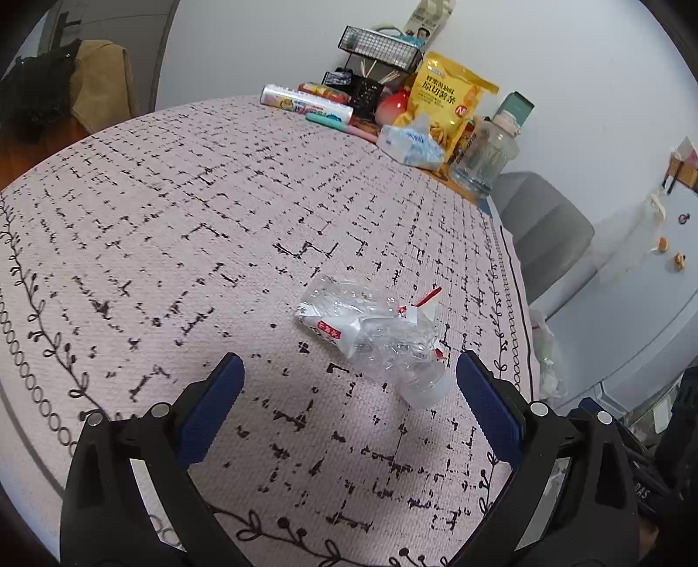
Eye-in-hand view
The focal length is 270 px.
front-most of the spot at pixel [369, 446], the worktop at [183, 209]: spot at pixel [369, 446]
distance from the worktop at [183, 209] to the spot at pixel [374, 425] (m): 0.223
dist the spot at pixel [179, 423] to the spot at pixel [199, 265] (m): 0.132
